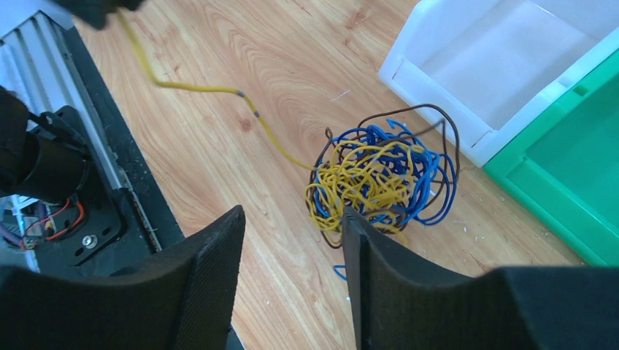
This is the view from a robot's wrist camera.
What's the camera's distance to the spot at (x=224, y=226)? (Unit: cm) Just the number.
11.3
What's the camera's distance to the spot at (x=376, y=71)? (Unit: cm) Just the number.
32.1
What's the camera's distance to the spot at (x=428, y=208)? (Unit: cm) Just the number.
27.0
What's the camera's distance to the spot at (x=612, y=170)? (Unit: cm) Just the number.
24.6
